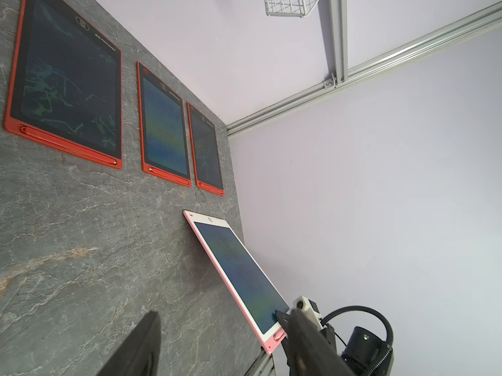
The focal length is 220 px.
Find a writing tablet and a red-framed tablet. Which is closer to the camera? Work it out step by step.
Writing tablet: pixel (201, 126), depth ~ 63.9 cm
Red-framed tablet: pixel (64, 97), depth ~ 29.8 cm
Comparison: 29.8 < 63.9
Closer: red-framed tablet
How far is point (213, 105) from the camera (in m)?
0.75
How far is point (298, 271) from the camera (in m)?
0.71
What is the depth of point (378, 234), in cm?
62.9
